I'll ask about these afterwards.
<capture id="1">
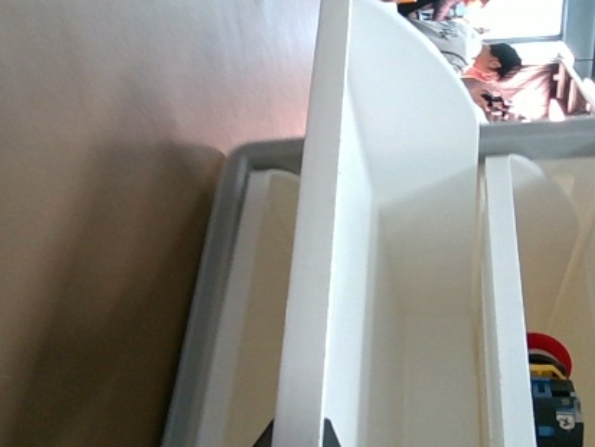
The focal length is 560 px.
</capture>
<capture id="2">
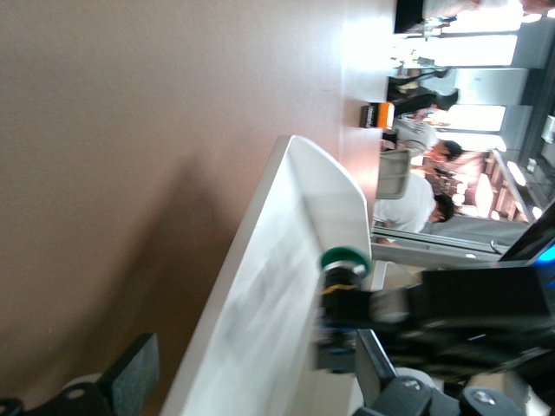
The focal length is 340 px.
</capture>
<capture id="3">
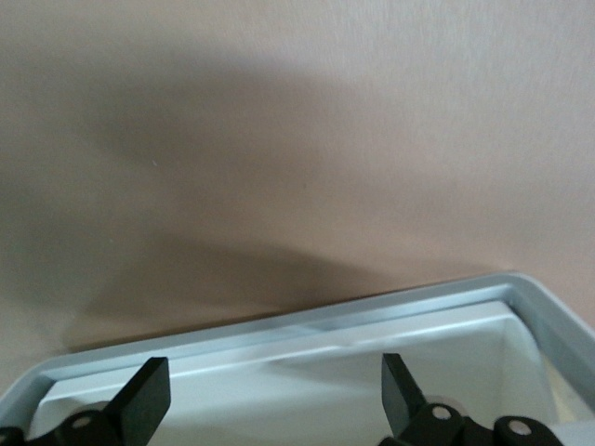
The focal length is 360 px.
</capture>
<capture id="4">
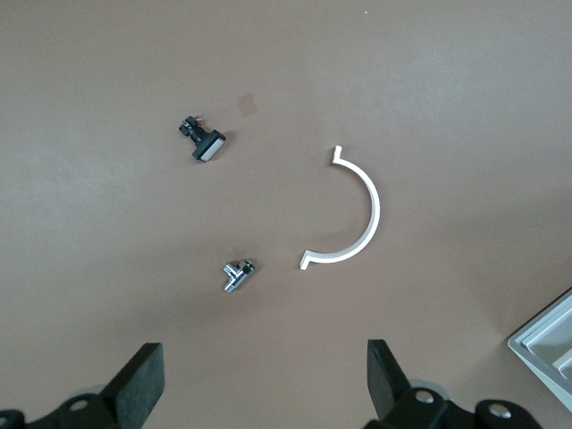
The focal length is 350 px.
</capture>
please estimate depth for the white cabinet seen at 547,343 It's roughly 538 mm from the lens.
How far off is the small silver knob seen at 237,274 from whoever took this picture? Its depth is about 542 mm.
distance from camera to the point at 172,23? Maybe 503 mm.
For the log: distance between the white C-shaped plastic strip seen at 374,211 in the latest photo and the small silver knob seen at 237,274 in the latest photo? My estimate is 234 mm.
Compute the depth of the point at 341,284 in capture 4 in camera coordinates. It's 558 mm away.
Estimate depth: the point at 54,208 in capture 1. The point at 54,208 in capture 1 sits about 189 mm away.
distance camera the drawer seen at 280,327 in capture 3 It's about 188 mm away.
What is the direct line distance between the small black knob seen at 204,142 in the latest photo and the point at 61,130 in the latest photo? Best guess: 230 mm.
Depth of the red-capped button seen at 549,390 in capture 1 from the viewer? Somewhere near 240 mm.
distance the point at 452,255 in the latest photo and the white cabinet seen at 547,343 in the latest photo Approximately 201 mm.
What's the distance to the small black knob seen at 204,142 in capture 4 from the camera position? Somewhere near 508 mm.
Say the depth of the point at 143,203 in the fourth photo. The point at 143,203 in the fourth photo sits about 545 mm away.
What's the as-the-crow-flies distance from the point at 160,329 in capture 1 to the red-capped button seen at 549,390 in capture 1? It's about 176 mm.
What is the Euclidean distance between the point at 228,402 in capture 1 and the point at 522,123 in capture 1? Best guess: 205 mm.
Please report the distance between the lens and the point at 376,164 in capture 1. The depth is 274 mm.
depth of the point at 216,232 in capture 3 Close to 179 mm.
